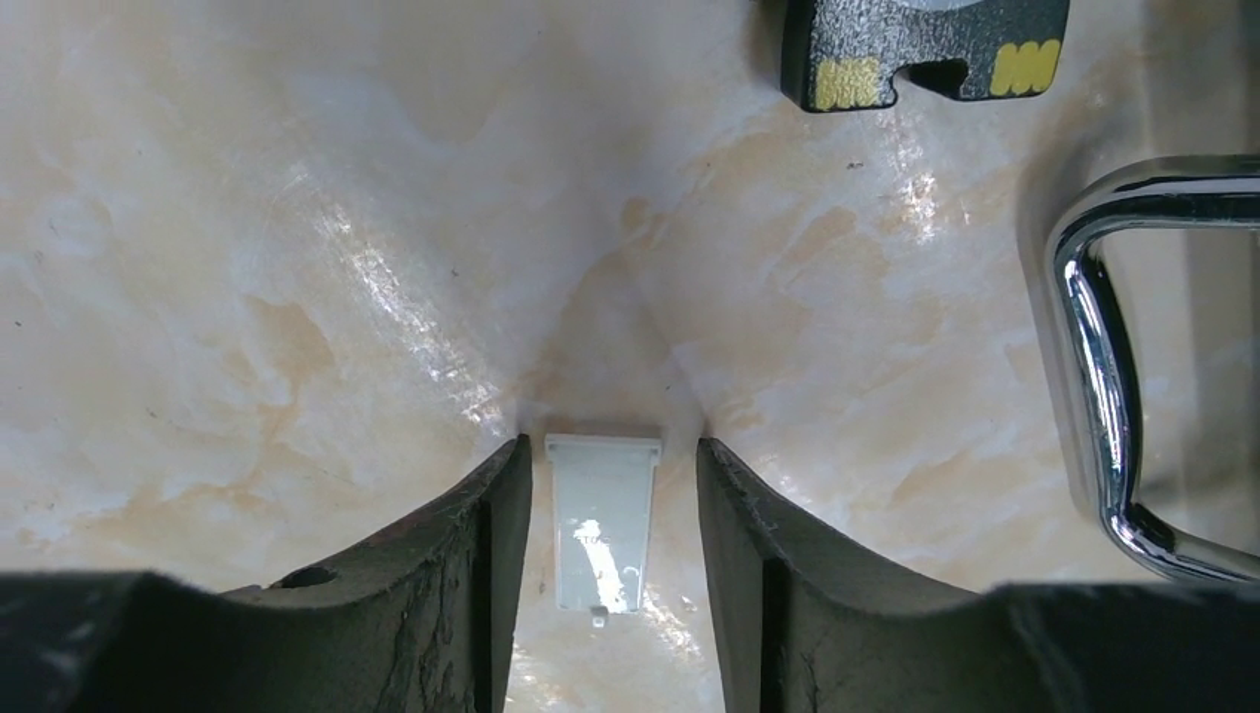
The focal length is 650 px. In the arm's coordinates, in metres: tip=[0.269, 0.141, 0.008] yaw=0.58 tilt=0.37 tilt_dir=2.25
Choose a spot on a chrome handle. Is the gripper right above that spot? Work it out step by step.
Chrome handle: pixel (1183, 192)
Spot straight below the gripper: (613, 446)
Gap right in the image ≈ 0.087 m
Gap up in the image ≈ 0.066 m
Image right, in the arm's axes = (cos(yaw), sin(yaw)) = (cos(0.58), sin(0.58)) = (0.836, 0.548)
Image up, in the arm's axes = (-sin(yaw), cos(yaw)) = (-0.548, 0.836)
Move = gap right × image right + gap up × image up = 0.087 × (0.836, 0.548) + 0.066 × (-0.548, 0.836) = (0.037, 0.103) m
Goal = tip + move = (0.269, 0.141) + (0.037, 0.103) = (0.306, 0.244) m
Distance to move = √(0.037² + 0.103²) = 0.109 m
Lined up (within 0.02 m)? 0.109 ≥ 0.02, so no
